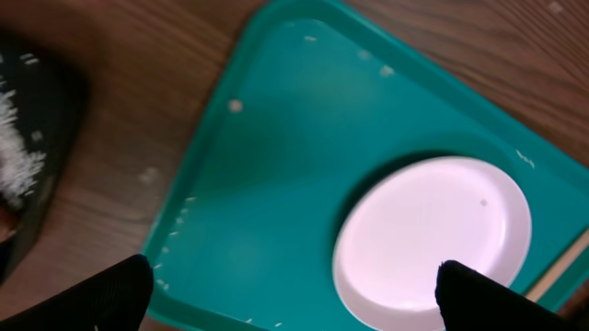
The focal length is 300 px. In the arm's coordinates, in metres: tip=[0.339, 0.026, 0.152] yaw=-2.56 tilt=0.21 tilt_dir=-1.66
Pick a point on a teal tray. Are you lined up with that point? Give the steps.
Teal tray: pixel (276, 165)
Going straight down, the gripper lands at: (269, 152)
Error right in the picture ~ 0.005 m
Error up in the picture ~ -0.012 m
Picture right, in the arm's axes = (cos(yaw), sin(yaw)) = (cos(-2.56), sin(-2.56)) = (-0.836, -0.549)
Picture up, in the arm's axes = (-sin(yaw), cos(yaw)) = (0.549, -0.836)
Move = error right * picture right + error up * picture up = 0.005 * (-0.836, -0.549) + (-0.012) * (0.549, -0.836) = (-0.011, 0.007) m
Target = tip + move = (0.339, 0.026) + (-0.011, 0.007) = (0.328, 0.033) m
Length of the move = sqrt((-0.011)**2 + 0.007**2) = 0.013 m
Lined up (within 0.02 m)? 0.013 < 0.02, so yes
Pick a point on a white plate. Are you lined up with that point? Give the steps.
White plate: pixel (433, 239)
Going straight down, the gripper lands at: (269, 152)
Error right in the picture ~ 0.155 m
Error up in the picture ~ -0.090 m
Picture right, in the arm's axes = (cos(yaw), sin(yaw)) = (cos(-2.56), sin(-2.56)) = (-0.836, -0.549)
Picture up, in the arm's axes = (-sin(yaw), cos(yaw)) = (0.549, -0.836)
Move = error right * picture right + error up * picture up = 0.155 * (-0.836, -0.549) + (-0.090) * (0.549, -0.836) = (-0.179, -0.010) m
Target = tip + move = (0.339, 0.026) + (-0.179, -0.010) = (0.160, 0.016) m
Length of the move = sqrt((-0.179)**2 + (-0.010)**2) = 0.179 m
Lined up (within 0.02 m)? 0.179 >= 0.02, so no
